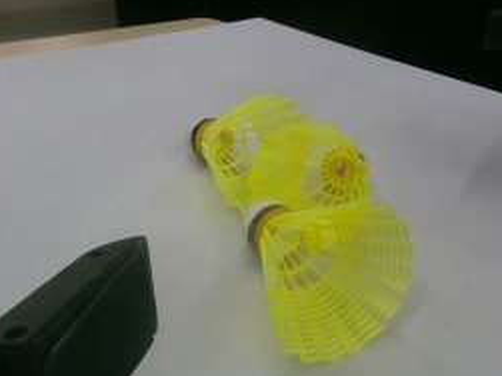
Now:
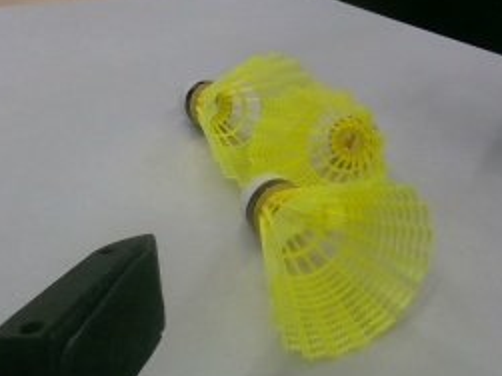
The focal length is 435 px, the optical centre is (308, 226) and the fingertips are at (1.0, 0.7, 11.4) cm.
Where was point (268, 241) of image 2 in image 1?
[267, 258]
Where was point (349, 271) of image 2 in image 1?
[341, 285]
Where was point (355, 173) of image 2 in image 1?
[346, 198]
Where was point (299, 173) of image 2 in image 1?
[295, 199]
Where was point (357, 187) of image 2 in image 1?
[344, 208]
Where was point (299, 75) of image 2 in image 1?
[293, 112]
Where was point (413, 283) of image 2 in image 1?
[398, 294]
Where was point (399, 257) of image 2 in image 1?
[385, 271]
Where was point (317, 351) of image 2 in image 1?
[313, 355]
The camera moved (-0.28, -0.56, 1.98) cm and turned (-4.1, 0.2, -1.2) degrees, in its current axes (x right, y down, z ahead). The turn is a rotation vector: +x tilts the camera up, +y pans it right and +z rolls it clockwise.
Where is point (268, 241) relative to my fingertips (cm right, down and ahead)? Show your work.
In image 1: (267, 258)
Lens distortion: small
Without the rotation = (267, 258) rotated by (4.1, -0.2, 1.2) degrees = (265, 226)
Parallax in y = 226 − 241 = -15 px
Pixels from centre = 226 − 226 = 0 px
Depth = (focal length × move down − pixels from centre × move ahead) ÷ parallax = (435 × (-0.56) − 0 × 1.98) ÷ (-15) = (-243.6 − 0) ÷ (-15) = -243.6 ÷ (-15) = 16.2 cm
Right of the camera = (x − centre x) × depth ÷ focal length = (268 − 308) × 16.2 ÷ 435 = -1.5 cm
Down from the camera = (y − centre y) × depth ÷ focal length = (241 − 226) × 16.2 ÷ 435 = 0.6 cm
Offset = (right, down, depth) − fingertips = (-1.5, 0.6, 16.2) − (1.0, 0.7, 11.4) = (-2.5, -0.1, 4.8) cm
Would the fingertips close on that exact spot? no
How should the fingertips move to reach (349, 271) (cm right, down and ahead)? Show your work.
In image 1: (341, 285)
Lens distortion: small
Without the rotation = (341, 285) rotated by (4.1, -0.2, 1.2) degrees = (338, 254)
Parallax in y = 254 − 271 = -17 px
Pixels from centre = 254 − 226 = 28 px
Depth = (focal length × move down − pixels from centre × move ahead) ÷ parallax = (435 × (-0.56) − 28 × 1.98) ÷ (-17) = (-243.6 − 55.44) ÷ (-17) = -299.04 ÷ (-17) = 17.6 cm
Right of the camera = (x − centre x) × depth ÷ focal length = (349 − 308) × 17.6 ÷ 435 = 1.7 cm
Down from the camera = (y − centre y) × depth ÷ focal length = (271 − 226) × 17.6 ÷ 435 = 1.8 cm
Offset = (right, down, depth) − fingertips = (1.7, 1.8, 17.6) − (1.0, 0.7, 11.4) = (0.7, 1.1, 6.2) cm
Would the fingertips close on that exact spot? no
